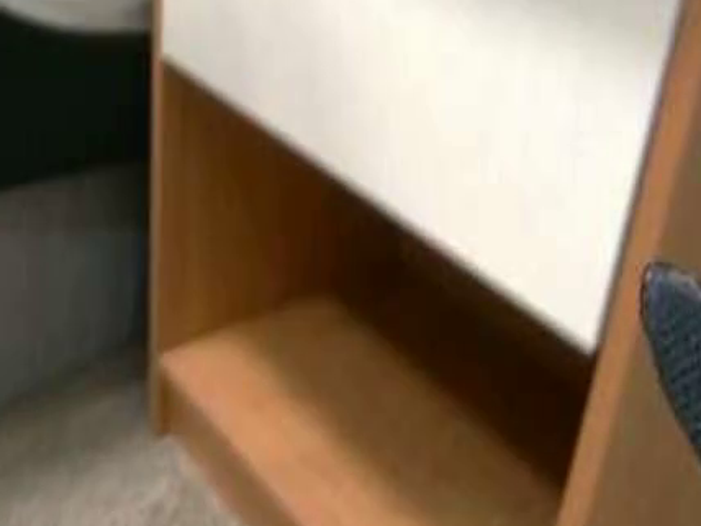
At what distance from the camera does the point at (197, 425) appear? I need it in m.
0.625 m
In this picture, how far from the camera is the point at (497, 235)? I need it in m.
0.366 m
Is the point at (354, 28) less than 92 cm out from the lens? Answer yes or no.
Yes
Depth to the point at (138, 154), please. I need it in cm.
67.4 cm
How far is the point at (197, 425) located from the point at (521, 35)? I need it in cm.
38.2 cm
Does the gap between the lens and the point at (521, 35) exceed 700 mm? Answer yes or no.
No
